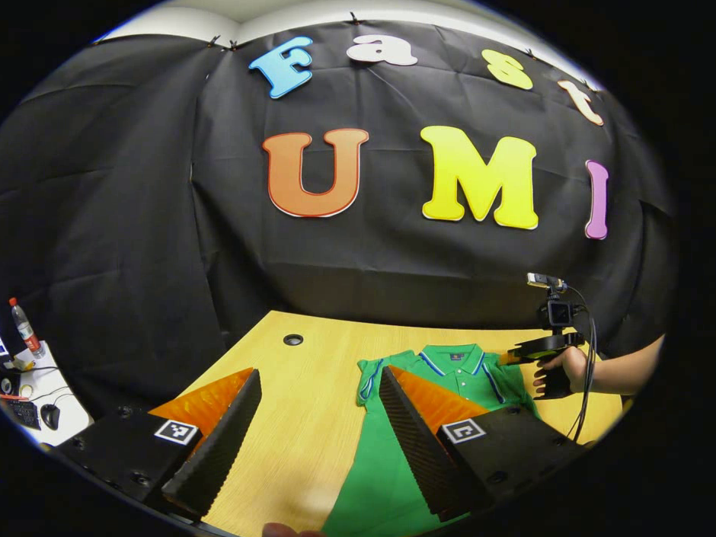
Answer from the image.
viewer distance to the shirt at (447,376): 18.2 inches
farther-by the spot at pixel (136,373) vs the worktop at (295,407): 3.1 inches
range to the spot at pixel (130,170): 14.8 inches
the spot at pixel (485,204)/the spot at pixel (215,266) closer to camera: the spot at pixel (485,204)
